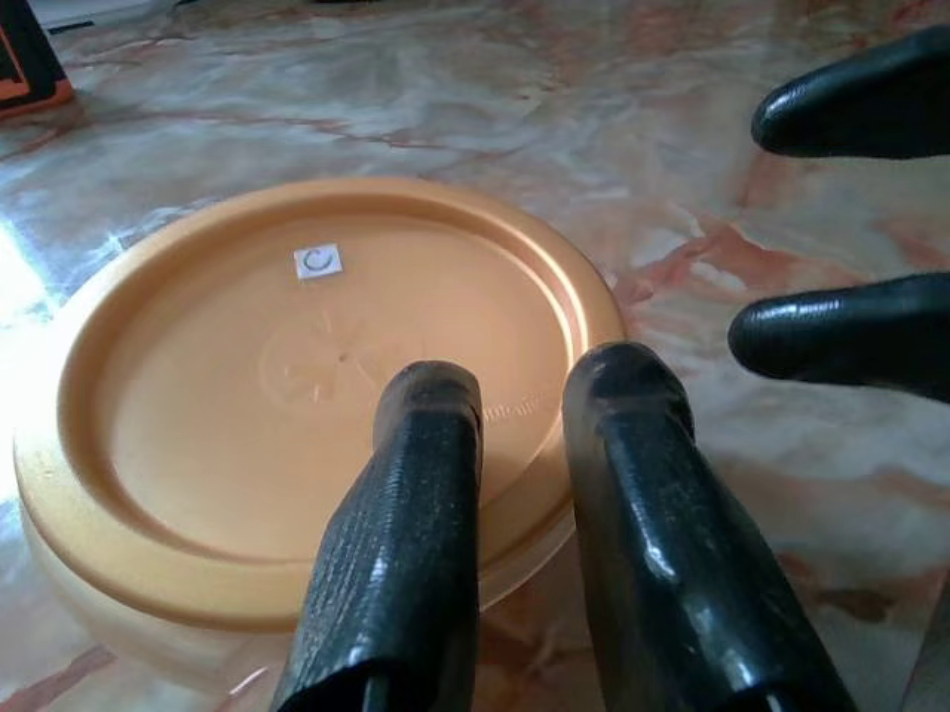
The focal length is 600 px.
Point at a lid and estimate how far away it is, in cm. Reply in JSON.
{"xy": [253, 373], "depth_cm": 13.3}
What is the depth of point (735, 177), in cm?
29.0
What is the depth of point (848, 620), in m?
0.14
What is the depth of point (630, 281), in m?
0.23
